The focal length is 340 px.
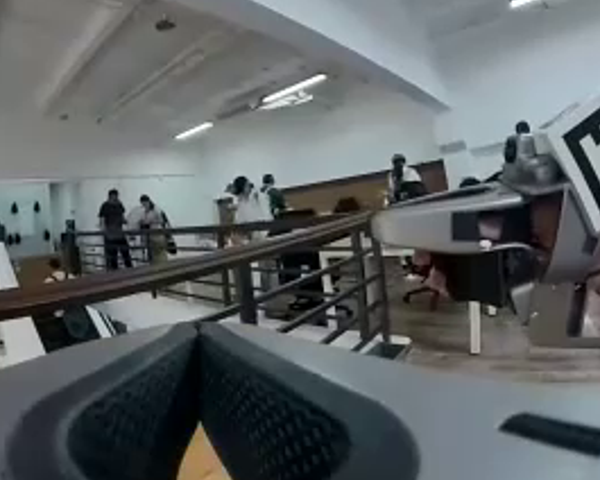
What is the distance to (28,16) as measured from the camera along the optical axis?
8.291 feet

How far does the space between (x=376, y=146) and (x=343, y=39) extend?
12.342ft

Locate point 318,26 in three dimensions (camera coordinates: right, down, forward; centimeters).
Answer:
(17.5, -129.8, 188.6)

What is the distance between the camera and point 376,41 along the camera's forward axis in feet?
8.983

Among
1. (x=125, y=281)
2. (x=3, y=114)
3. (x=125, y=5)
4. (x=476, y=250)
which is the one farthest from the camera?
(x=3, y=114)

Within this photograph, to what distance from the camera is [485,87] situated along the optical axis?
15.760 ft

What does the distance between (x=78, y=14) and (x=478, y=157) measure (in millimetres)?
5946

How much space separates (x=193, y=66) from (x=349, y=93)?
9.055ft

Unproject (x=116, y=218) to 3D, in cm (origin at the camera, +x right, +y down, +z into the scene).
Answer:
(-310.1, -27.3, 530.8)

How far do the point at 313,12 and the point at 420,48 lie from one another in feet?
8.884

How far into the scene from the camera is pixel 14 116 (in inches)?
173.41

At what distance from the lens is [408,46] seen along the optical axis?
355.8 cm

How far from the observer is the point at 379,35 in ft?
9.227

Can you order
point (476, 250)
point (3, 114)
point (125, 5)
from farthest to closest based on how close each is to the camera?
point (3, 114), point (125, 5), point (476, 250)

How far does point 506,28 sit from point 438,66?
4.190 ft

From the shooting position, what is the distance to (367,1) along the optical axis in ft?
9.052

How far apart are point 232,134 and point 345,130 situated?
2.203 meters

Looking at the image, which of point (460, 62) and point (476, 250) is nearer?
point (476, 250)

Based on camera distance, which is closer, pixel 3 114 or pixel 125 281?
pixel 125 281

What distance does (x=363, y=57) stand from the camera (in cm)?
242.6

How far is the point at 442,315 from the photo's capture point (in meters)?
3.061

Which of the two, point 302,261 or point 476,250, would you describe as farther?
point 302,261

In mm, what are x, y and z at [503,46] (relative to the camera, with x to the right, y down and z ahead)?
(3231, -2656, 4533)
